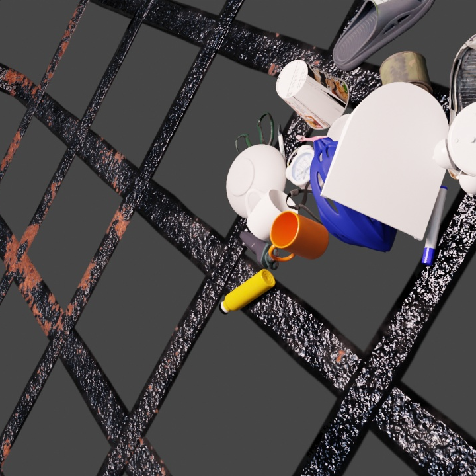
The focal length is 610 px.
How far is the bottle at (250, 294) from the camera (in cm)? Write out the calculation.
Edge pixels: (221, 310), (273, 274)
Real size parallel to the image plane ≈ 13.8 cm
Apparent size = sqrt((273 - 221)^2 + (310 - 274)^2) = 63 px
Distance from the camera = focal length * real size / apparent size = 610 * 13.8 / 63 = 133.6 cm
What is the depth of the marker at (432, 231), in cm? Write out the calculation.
Edge pixels: (442, 186), (425, 265)
Real size parallel to the image plane ≈ 14.3 cm
Apparent size = sqrt((442 - 425)^2 + (265 - 186)^2) = 81 px
Distance from the camera = focal length * real size / apparent size = 610 * 14.3 / 81 = 107.7 cm
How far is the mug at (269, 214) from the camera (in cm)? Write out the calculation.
Edge pixels: (286, 194), (253, 234)
Real size parallel to the image plane ≈ 11.3 cm
Apparent size = sqrt((286 - 253)^2 + (234 - 194)^2) = 52 px
Distance from the camera = focal length * real size / apparent size = 610 * 11.3 / 52 = 132.6 cm
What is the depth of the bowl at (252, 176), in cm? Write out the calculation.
Edge pixels: (227, 199), (283, 157)
Real size parallel to the image plane ≈ 16.0 cm
Apparent size = sqrt((283 - 227)^2 + (199 - 157)^2) = 70 px
Distance from the camera = focal length * real size / apparent size = 610 * 16.0 / 70 = 139.4 cm
